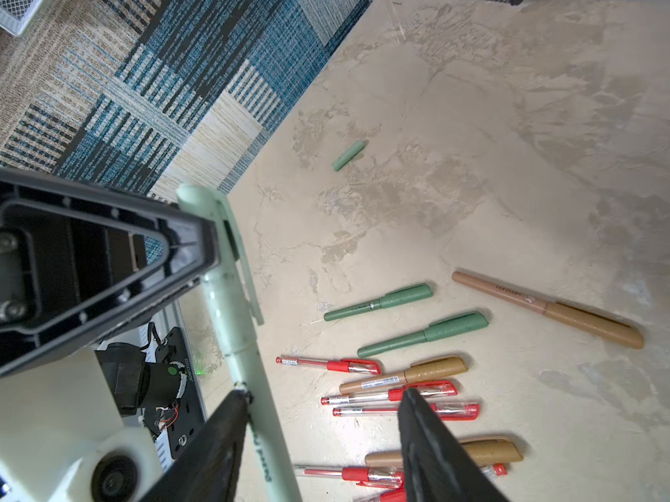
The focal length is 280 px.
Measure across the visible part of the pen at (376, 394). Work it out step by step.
True size ~ 14.8 cm
Opposite edges: (321, 400), (455, 387)
Size in the image = sqrt((455 - 321)**2 + (400 - 387)**2) = 135 px
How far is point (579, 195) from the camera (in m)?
0.263
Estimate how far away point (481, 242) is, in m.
0.296
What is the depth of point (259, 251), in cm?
49.0
